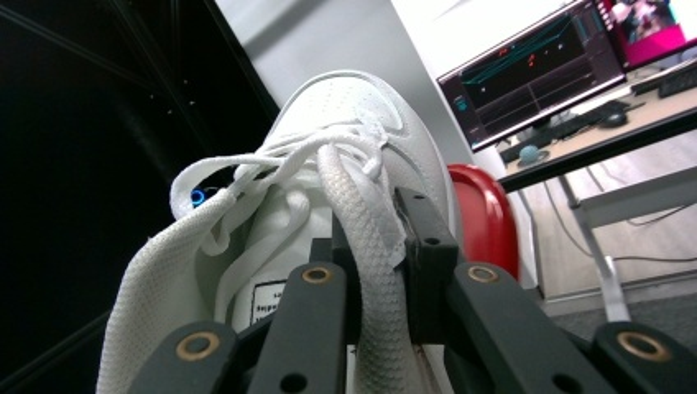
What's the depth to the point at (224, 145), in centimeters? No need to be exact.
Maybe 160 cm.
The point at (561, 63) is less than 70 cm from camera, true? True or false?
False.
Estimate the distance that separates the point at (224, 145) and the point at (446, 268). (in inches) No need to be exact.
Just about 65 in.
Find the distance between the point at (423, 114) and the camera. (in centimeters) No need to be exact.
The point at (423, 114) sits about 160 cm away.
